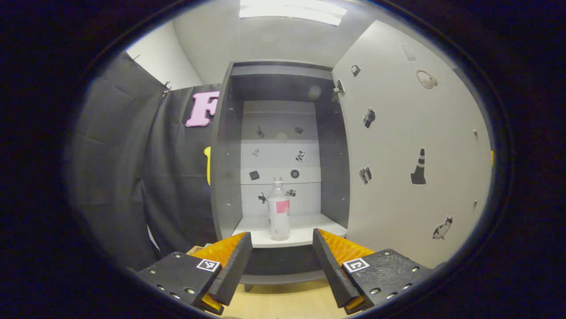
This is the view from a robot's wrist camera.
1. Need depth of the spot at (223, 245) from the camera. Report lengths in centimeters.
Approx. 10.3 centimeters.
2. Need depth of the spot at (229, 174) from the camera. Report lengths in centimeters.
Approx. 43.8 centimeters.
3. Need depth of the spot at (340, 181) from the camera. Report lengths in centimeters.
Approx. 44.8 centimeters.
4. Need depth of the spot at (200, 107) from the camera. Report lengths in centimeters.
Approx. 84.5 centimeters.
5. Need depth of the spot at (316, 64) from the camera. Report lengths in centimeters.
Approx. 40.6 centimeters.
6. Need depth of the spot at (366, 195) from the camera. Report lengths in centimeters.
Approx. 28.6 centimeters.
